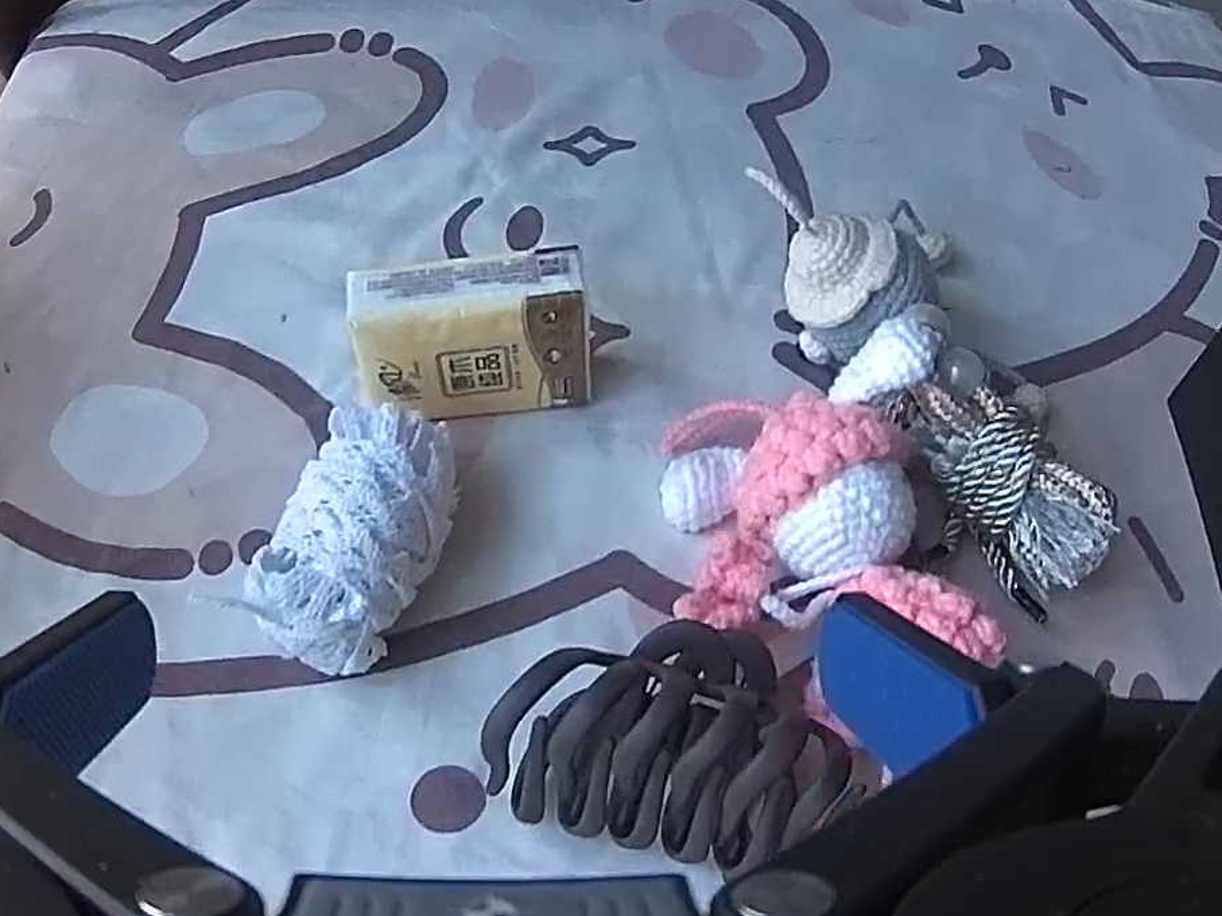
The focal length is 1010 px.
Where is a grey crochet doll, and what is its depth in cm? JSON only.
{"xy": [854, 275], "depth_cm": 31.1}
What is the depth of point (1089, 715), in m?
0.079
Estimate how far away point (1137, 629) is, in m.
0.275
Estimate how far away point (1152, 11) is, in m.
0.464
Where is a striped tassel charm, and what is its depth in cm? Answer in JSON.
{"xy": [1023, 504], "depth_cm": 26.9}
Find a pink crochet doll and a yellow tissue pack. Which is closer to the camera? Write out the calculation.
Pink crochet doll: pixel (814, 517), depth ≈ 26.6 cm
Yellow tissue pack: pixel (470, 336), depth ≈ 30.8 cm
Comparison: 26.6 < 30.8
Closer to the camera: pink crochet doll
